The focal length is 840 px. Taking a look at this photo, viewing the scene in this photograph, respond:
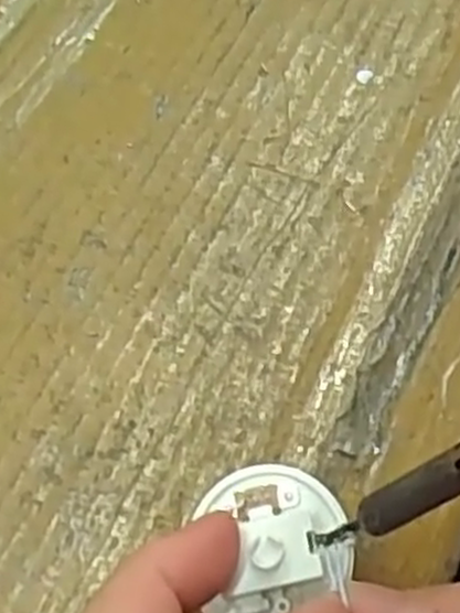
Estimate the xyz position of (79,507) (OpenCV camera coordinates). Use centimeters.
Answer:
(-3.6, 4.8, 21.4)

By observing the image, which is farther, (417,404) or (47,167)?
(47,167)

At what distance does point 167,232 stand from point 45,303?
3.8 cm

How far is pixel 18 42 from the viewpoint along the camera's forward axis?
0.852ft

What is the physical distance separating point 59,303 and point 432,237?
0.105 m

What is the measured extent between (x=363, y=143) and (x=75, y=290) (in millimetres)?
93

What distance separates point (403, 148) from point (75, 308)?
4.12 inches

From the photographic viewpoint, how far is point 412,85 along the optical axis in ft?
0.818

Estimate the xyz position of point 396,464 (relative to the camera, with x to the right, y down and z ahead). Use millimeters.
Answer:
(42, 39, 215)

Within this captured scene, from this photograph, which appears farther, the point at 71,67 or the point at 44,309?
the point at 71,67

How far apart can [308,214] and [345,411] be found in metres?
0.056

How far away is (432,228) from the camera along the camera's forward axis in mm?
234

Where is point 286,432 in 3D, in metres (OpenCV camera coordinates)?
(0.014, 0.031, 0.218)

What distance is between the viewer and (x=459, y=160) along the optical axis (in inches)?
9.46

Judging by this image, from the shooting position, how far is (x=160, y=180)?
0.242 meters

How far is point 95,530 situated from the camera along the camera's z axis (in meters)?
0.212

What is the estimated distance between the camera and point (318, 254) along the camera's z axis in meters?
0.233

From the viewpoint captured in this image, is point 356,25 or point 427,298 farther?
point 356,25

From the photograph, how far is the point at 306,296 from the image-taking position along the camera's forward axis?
0.229m

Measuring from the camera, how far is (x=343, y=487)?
0.213 m

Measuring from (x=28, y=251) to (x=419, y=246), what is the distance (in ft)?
0.358
